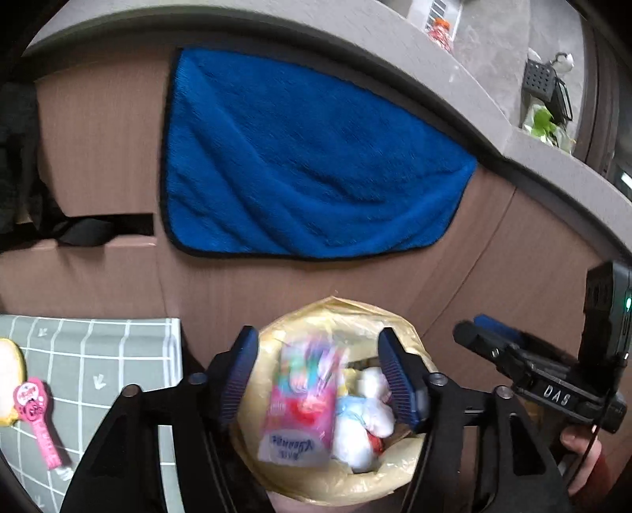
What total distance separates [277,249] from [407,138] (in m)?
0.17

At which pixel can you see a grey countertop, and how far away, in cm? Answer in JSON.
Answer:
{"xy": [453, 79], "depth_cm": 15.5}

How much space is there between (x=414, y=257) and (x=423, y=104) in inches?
8.65

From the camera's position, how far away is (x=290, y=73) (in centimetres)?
13.1

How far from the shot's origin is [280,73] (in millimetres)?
128

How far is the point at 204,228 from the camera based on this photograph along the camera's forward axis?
6.94 inches

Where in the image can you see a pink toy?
(38, 418)

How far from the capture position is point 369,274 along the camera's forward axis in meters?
0.32

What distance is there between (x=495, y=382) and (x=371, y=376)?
0.736ft

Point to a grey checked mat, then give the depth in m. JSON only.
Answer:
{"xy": [119, 356], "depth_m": 0.163}

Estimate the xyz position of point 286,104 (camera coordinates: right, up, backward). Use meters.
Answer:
(-0.022, 0.115, -0.144)

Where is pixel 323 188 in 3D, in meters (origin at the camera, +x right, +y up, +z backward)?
(0.006, 0.067, -0.202)

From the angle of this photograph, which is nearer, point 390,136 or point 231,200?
point 231,200

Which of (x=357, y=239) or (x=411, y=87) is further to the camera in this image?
(x=357, y=239)

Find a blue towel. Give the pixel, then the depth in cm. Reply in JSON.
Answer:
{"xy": [299, 158], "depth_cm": 17.5}

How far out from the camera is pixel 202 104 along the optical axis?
0.12 m

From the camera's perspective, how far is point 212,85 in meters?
0.11

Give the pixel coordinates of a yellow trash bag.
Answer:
[340, 485]

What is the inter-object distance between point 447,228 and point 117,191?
1.305 ft

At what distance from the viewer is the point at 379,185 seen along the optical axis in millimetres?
223

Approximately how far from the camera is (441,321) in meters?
0.39

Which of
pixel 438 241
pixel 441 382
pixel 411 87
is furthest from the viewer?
pixel 438 241
